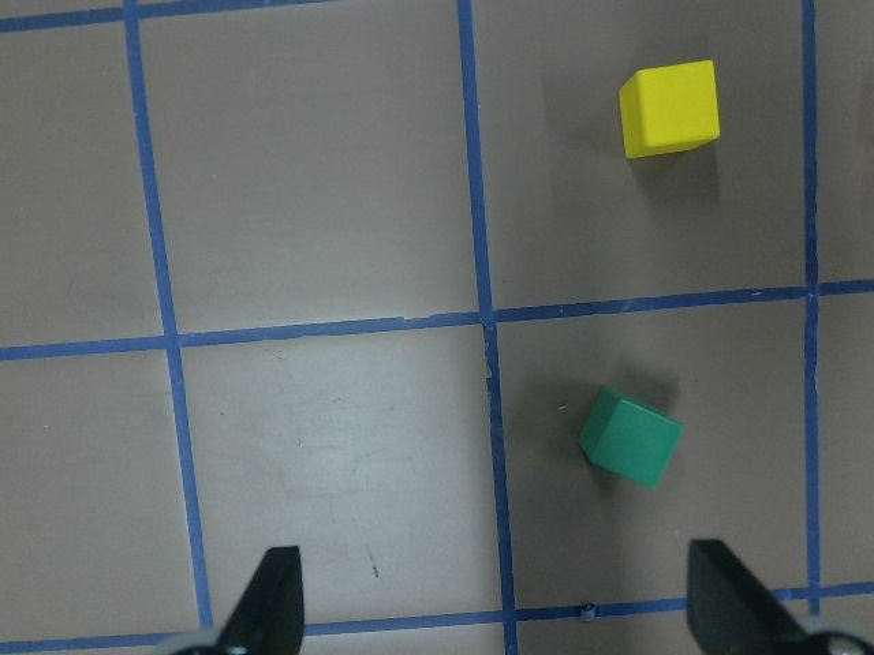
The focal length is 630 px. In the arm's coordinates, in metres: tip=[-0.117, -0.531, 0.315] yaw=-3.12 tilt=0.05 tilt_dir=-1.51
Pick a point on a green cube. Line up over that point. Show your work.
Green cube: at (626, 437)
Going straight down, the gripper lands at: (461, 378)
Error right in the image ≈ 0.111 m
Error up in the image ≈ -0.035 m
Image right, in the arm's axes = (cos(yaw), sin(yaw)) = (cos(-3.12), sin(-3.12)) = (-1.000, -0.022)
Image up, in the arm's axes = (-sin(yaw), cos(yaw)) = (0.022, -1.000)
Move = error right * image right + error up * image up = 0.111 * (-1.000, -0.022) + (-0.035) * (0.022, -1.000) = (-0.112, 0.033) m
New position = tip + move = (-0.117, -0.531) + (-0.112, 0.033) = (-0.229, -0.498) m
Distance to move = sqrt((-0.112)^2 + 0.033^2) = 0.117 m
Lined up already (within 0.02 m)? 0.117 >= 0.02, so no
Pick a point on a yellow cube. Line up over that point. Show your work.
Yellow cube: at (669, 108)
Going straight down, the gripper lands at: (461, 378)
Error right in the image ≈ 0.138 m
Error up in the image ≈ 0.184 m
Image right, in the arm's axes = (cos(yaw), sin(yaw)) = (cos(-3.12), sin(-3.12)) = (-1.000, -0.022)
Image up, in the arm's axes = (-sin(yaw), cos(yaw)) = (0.022, -1.000)
Move = error right * image right + error up * image up = 0.138 * (-1.000, -0.022) + 0.184 * (0.022, -1.000) = (-0.134, -0.187) m
New position = tip + move = (-0.117, -0.531) + (-0.134, -0.187) = (-0.251, -0.718) m
Distance to move = sqrt((-0.134)^2 + (-0.187)^2) = 0.230 m
Lined up already (within 0.02 m)? 0.230 >= 0.02, so no
